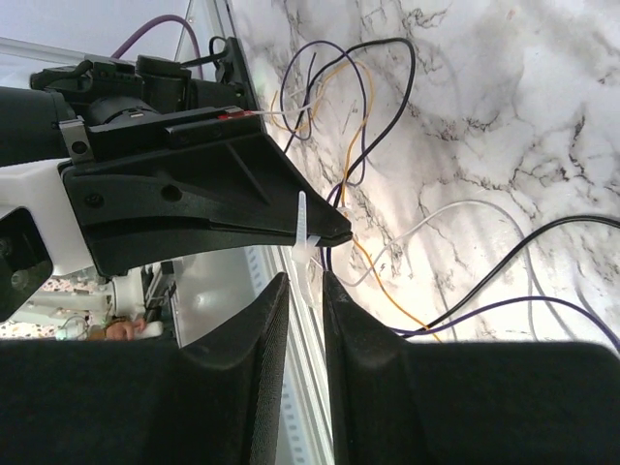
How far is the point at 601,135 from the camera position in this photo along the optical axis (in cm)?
16.3

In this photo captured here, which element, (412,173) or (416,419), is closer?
(416,419)

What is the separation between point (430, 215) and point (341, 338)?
0.575 ft

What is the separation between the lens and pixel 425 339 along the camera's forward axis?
0.812 ft

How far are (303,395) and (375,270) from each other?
17.5cm

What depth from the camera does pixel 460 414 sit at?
0.097ft

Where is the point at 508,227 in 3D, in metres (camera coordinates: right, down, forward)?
(0.103, -0.004, 0.199)

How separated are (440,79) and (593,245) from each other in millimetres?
126

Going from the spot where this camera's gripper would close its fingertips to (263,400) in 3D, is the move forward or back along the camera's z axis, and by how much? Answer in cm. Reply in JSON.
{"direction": "back", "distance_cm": 7.2}

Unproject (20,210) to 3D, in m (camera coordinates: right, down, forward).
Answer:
(-0.124, -0.010, 0.160)

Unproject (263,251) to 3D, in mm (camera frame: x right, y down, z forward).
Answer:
(-57, 20, 445)

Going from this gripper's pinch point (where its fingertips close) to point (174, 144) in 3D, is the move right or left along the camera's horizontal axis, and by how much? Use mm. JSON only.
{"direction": "left", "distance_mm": 59}

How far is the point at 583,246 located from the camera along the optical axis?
0.170 metres

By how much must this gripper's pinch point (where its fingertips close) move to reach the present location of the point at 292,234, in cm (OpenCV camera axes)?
(-0.4, -1.8, 2.5)

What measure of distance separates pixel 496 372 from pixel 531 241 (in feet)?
0.604

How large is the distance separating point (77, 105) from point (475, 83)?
25.8 centimetres

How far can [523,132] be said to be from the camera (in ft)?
0.622

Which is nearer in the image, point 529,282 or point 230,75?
point 529,282

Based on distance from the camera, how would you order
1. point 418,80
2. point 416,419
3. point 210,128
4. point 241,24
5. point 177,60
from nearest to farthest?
point 416,419 < point 210,128 < point 418,80 < point 241,24 < point 177,60

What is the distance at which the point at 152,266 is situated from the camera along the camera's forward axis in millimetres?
868

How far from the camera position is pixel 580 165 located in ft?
0.556

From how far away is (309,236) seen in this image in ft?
0.567

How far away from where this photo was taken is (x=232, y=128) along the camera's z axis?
19.1 cm

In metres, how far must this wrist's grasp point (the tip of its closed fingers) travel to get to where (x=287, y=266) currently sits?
0.256

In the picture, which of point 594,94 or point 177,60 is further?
point 177,60

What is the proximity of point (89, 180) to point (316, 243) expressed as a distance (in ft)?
0.331

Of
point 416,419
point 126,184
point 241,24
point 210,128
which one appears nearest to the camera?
point 416,419
